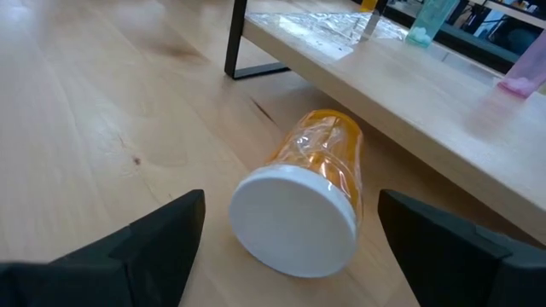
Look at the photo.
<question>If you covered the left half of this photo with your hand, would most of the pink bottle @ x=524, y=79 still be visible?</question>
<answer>yes</answer>
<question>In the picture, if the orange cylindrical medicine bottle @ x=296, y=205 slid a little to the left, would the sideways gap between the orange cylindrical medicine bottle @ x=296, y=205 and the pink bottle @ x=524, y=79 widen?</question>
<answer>yes</answer>
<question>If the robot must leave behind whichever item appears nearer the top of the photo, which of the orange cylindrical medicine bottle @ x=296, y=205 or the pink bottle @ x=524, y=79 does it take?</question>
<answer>the orange cylindrical medicine bottle</answer>
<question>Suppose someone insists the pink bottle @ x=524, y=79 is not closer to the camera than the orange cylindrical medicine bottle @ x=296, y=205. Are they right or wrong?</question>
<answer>right</answer>
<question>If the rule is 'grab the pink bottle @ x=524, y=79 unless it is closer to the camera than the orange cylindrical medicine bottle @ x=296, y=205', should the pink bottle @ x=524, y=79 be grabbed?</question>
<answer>yes</answer>
